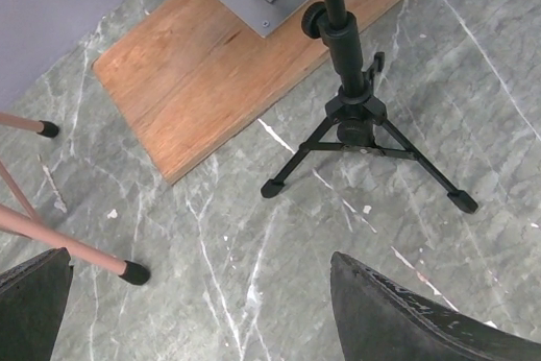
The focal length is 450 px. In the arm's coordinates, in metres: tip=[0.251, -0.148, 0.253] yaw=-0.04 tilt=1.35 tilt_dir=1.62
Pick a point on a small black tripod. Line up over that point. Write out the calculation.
Small black tripod: pixel (354, 127)
Spot straight below the gripper: (322, 354)
Gap right in the picture ≈ 0.050 m
Gap up in the picture ≈ 0.144 m
Picture right, in the arm's axes = (cos(yaw), sin(yaw)) = (cos(-0.04), sin(-0.04)) = (0.999, -0.040)
Picture up, in the arm's axes = (-sin(yaw), cos(yaw)) = (0.040, 0.999)
Move = gap right · picture right + gap up · picture up = 0.050 · (0.999, -0.040) + 0.144 · (0.040, 0.999) = (0.056, 0.142) m
New position = tip + move = (0.251, -0.148) + (0.056, 0.142) = (0.307, -0.006) m
Length of the move = √(0.056² + 0.142²) = 0.153 m
Lined up before the move (within 0.02 m)? 0.153 ≥ 0.02, so no
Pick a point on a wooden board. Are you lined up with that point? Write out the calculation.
Wooden board: pixel (246, 59)
Spot straight below the gripper: (322, 354)
Gap right in the picture ≈ -0.048 m
Gap up in the picture ≈ 0.294 m
Picture right, in the arm's axes = (cos(yaw), sin(yaw)) = (cos(-0.04), sin(-0.04)) = (0.999, -0.040)
Picture up, in the arm's axes = (-sin(yaw), cos(yaw)) = (0.040, 0.999)
Move = gap right · picture right + gap up · picture up = -0.048 · (0.999, -0.040) + 0.294 · (0.040, 0.999) = (-0.036, 0.296) m
New position = tip + move = (0.251, -0.148) + (-0.036, 0.296) = (0.215, 0.148) m
Length of the move = √((-0.036)² + 0.296²) = 0.298 m
Lined up (within 0.02 m)? 0.298 ≥ 0.02, so no
